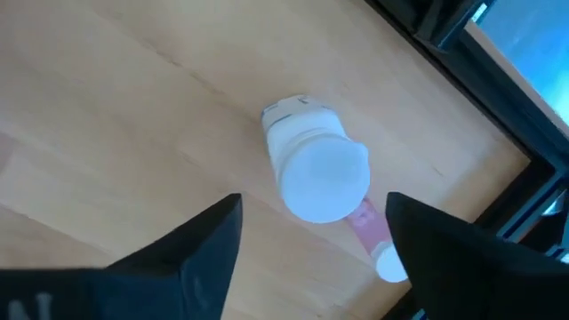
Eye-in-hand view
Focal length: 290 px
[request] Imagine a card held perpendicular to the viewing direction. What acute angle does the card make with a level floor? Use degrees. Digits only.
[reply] 20
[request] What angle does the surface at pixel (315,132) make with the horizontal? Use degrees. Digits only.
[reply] 81
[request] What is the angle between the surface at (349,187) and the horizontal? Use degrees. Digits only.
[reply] 1
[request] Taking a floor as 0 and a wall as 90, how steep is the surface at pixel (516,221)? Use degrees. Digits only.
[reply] 10
